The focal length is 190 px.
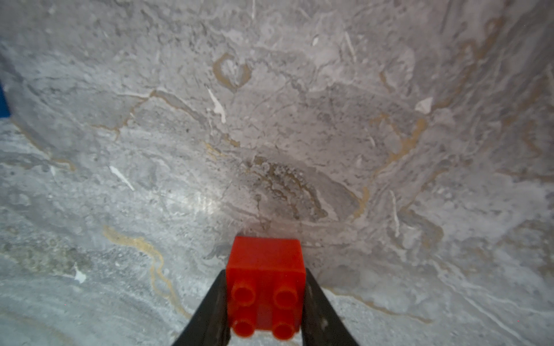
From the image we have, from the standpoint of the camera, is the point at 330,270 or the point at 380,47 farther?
the point at 330,270

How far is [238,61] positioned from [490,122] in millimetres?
105

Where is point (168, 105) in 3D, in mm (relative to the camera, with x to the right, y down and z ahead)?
(-41, -26, 82)

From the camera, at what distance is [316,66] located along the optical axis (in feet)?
0.248

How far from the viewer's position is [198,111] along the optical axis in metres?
0.082

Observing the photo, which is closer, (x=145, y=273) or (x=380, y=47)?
(x=380, y=47)

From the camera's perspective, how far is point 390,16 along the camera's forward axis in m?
0.070

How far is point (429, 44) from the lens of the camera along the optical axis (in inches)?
2.85

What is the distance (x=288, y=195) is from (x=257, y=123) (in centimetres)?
3.4

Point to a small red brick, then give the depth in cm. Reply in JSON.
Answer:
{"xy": [265, 285], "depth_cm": 8.0}

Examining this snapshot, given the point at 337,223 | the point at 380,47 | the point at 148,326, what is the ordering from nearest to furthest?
the point at 380,47 < the point at 337,223 < the point at 148,326

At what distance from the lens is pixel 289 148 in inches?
3.35

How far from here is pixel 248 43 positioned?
0.074m

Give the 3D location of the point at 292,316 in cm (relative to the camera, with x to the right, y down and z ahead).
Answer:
(1.1, 5.7, 8.1)

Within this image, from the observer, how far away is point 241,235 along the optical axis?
0.098 meters

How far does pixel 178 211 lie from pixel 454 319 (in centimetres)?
16.2

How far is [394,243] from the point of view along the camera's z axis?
0.317 ft

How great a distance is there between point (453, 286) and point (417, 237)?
0.124ft
